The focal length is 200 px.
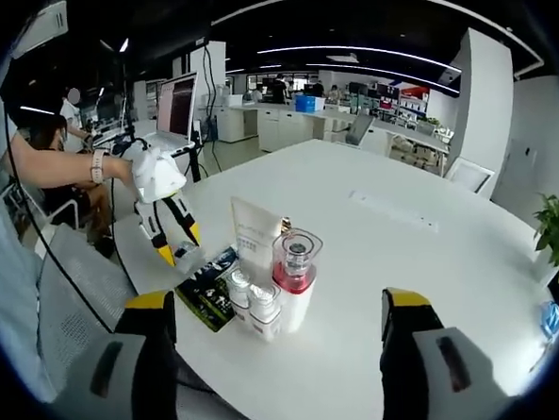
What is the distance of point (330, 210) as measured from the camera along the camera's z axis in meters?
0.50

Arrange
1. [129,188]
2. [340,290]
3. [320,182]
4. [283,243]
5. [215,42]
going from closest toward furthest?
[283,243]
[129,188]
[340,290]
[320,182]
[215,42]

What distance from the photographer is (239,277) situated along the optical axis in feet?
0.61

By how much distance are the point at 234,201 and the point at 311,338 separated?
213mm

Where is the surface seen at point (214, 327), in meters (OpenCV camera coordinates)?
(-0.093, 0.170, 0.239)

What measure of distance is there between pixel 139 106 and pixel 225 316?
5484mm

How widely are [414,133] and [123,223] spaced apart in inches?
123.46

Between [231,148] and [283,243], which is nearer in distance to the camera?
[283,243]

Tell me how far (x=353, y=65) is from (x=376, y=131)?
4.19 m

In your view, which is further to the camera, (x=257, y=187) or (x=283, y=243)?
(x=257, y=187)

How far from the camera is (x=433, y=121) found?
124.99 inches

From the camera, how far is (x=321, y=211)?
1.639ft

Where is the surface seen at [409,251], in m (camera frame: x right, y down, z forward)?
(0.292, 0.095, 0.371)

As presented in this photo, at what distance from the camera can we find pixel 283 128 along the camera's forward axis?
273.4cm

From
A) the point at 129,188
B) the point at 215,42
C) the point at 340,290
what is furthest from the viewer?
the point at 215,42

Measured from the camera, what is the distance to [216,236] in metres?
0.41

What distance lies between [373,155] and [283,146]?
6.841 ft

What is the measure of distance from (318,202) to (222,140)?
350.4 centimetres

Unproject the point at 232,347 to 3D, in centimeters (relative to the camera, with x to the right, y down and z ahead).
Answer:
(-6.4, 18.8, 21.7)

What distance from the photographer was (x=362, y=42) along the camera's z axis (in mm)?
2934

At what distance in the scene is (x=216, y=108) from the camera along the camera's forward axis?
329.7 centimetres

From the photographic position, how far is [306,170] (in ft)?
2.39

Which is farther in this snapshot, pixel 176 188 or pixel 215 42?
pixel 215 42
